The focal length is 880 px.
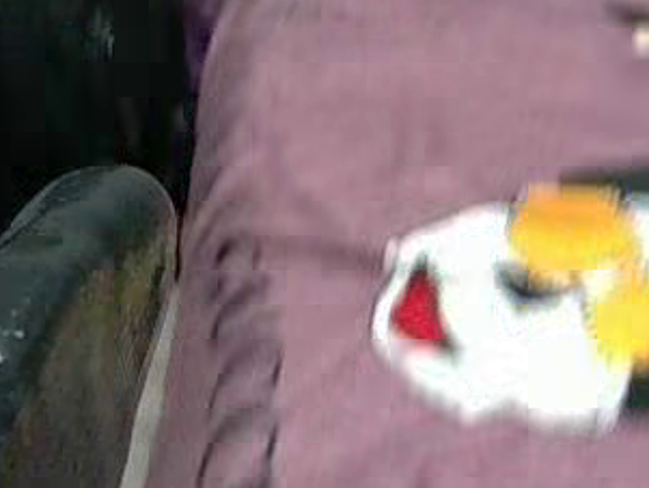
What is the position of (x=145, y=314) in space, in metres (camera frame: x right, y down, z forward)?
(-0.019, 0.007, 0.097)

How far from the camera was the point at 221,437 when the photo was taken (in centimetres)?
37.9

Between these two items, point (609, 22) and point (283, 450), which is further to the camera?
point (609, 22)

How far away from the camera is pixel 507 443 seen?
328 mm

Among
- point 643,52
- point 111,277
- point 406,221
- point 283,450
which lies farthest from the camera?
point 643,52

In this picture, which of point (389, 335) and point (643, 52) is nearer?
point (389, 335)

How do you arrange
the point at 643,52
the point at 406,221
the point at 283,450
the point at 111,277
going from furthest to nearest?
the point at 643,52, the point at 406,221, the point at 283,450, the point at 111,277

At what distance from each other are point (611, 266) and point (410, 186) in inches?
5.04

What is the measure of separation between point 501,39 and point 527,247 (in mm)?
315

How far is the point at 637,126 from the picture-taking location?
22.25 inches

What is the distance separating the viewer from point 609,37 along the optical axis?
70.6 centimetres

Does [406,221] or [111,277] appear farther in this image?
[406,221]

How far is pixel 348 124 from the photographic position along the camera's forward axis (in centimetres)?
58.0

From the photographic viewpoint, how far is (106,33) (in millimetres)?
1061

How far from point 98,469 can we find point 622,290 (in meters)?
0.36

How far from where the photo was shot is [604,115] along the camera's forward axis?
1.902 ft

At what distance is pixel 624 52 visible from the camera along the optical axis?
67.8cm

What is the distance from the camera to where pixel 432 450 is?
33.1cm

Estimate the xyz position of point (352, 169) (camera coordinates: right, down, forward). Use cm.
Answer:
(1.7, -4.6, 52.6)

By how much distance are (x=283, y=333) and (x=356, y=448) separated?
0.292 feet

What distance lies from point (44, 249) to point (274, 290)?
0.37 meters

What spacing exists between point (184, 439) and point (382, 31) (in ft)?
1.42

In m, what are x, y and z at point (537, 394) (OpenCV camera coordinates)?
(0.086, 0.060, 0.353)
